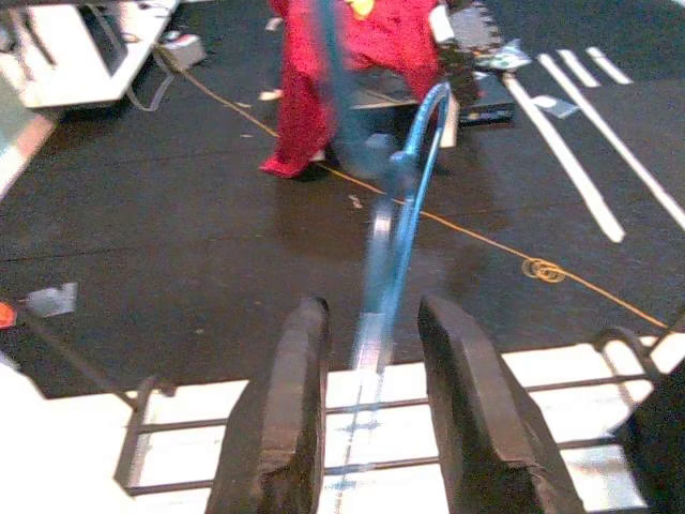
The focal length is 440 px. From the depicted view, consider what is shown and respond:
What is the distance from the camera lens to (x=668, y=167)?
4.250 feet

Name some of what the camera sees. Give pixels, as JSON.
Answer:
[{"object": "blue hanger", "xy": [395, 229]}]

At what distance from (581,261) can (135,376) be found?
111.8cm

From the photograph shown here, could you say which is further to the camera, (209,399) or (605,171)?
(605,171)

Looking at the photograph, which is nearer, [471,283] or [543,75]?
[471,283]

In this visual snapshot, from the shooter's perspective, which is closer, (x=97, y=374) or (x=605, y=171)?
(x=97, y=374)

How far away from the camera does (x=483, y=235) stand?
118.0 centimetres

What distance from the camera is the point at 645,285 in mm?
1040

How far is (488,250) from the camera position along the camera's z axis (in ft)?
3.759

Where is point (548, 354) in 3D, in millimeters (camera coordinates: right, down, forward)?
(448, 216, 956)

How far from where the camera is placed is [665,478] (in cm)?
65.6

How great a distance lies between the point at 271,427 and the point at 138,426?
34.89 inches

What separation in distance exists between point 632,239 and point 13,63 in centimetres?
202.7

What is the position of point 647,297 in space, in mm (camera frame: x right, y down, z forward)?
(711, 94, 1019)

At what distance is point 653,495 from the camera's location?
68.2cm

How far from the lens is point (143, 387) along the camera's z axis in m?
0.849

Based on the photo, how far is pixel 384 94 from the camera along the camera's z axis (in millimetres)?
1320

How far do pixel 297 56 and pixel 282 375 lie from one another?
117.1cm
